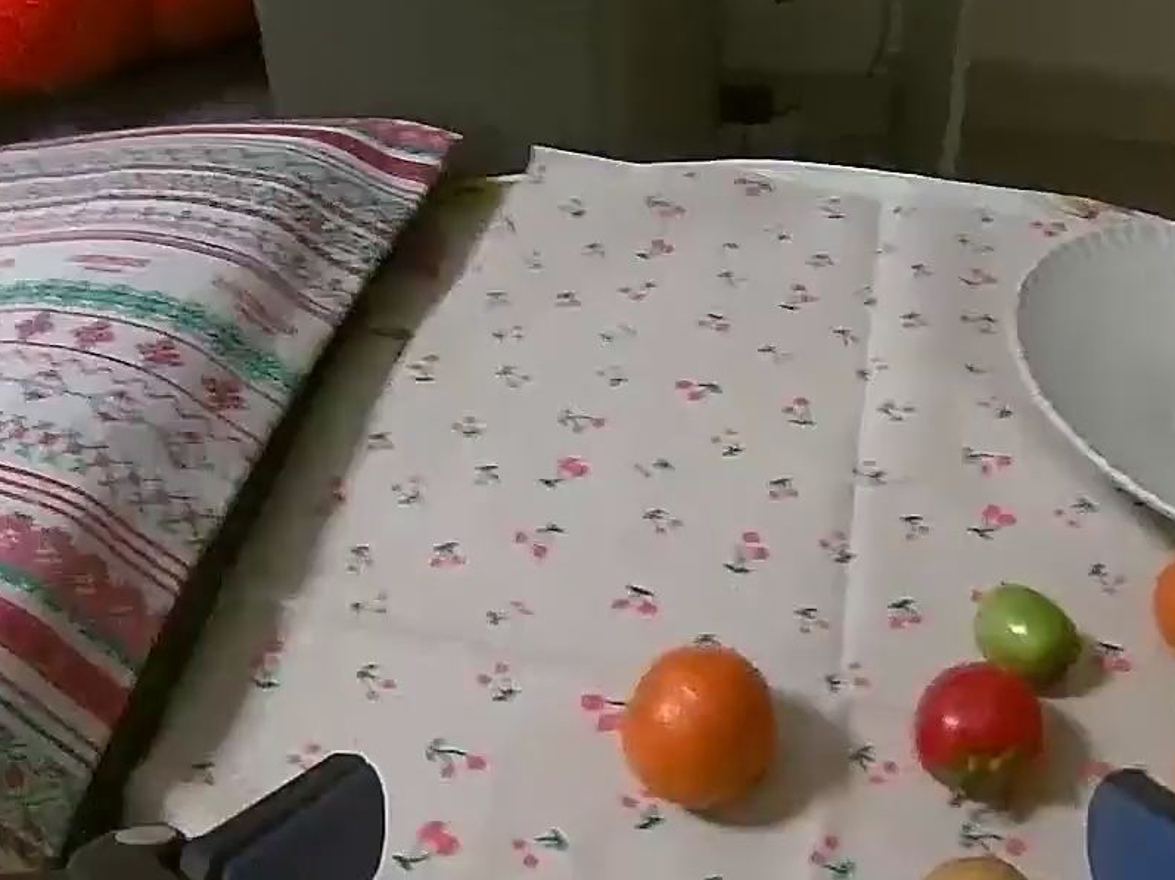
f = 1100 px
For an observer opposite the camera and looking at it, does the large orange mandarin near (699, 720) appear to the right of the green tomato near (1019, 633)?
1) yes
2) no
1
Moving the large orange mandarin near (699, 720) only sideways to close the gap with the green tomato near (1019, 633), does it go left or right?
1) left
2) right
2
